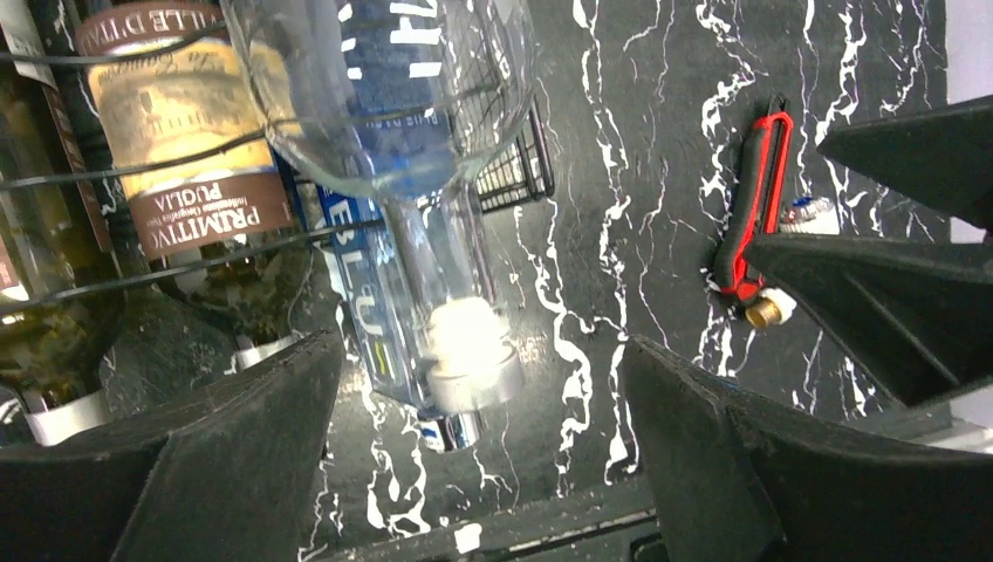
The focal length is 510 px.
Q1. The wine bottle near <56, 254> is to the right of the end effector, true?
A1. No.

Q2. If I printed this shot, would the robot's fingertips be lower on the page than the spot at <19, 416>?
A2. No.

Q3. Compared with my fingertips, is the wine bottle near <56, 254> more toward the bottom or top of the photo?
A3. Top.

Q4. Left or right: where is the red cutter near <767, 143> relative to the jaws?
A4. Right.

